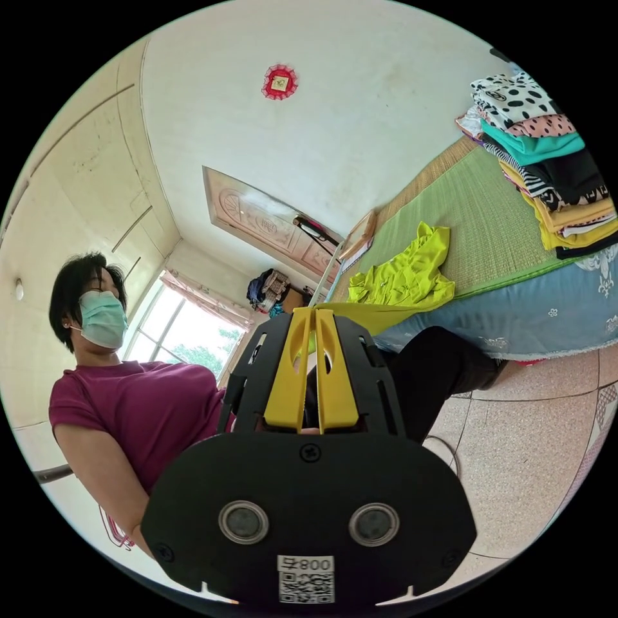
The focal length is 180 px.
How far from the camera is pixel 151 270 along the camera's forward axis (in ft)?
9.552

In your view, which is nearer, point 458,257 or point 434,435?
point 458,257

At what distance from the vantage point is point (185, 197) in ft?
6.837

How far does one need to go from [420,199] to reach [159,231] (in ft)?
13.545

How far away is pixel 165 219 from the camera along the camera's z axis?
8.355 ft

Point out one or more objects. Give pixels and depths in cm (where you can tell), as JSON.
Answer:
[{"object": "mat", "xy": [496, 218]}, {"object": "t-shirt", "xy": [405, 277], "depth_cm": 64.2}, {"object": "bright window", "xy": [187, 335]}, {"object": "person", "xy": [136, 398]}]

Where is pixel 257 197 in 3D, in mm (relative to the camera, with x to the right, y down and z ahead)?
(-633, -1378, 1822)

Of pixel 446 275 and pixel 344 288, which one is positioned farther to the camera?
pixel 344 288

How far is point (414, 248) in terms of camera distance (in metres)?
0.671

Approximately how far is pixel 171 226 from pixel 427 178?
4268 mm

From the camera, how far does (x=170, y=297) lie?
3.382 metres

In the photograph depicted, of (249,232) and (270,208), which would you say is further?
(249,232)

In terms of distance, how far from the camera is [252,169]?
1.444m

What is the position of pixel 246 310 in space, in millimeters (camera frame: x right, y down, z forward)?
(-1351, -89, 3602)

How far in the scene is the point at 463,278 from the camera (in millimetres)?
376

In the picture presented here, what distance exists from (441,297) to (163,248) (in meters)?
4.560

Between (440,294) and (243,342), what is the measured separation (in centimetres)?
370.0

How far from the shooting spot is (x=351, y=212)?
152.4 centimetres
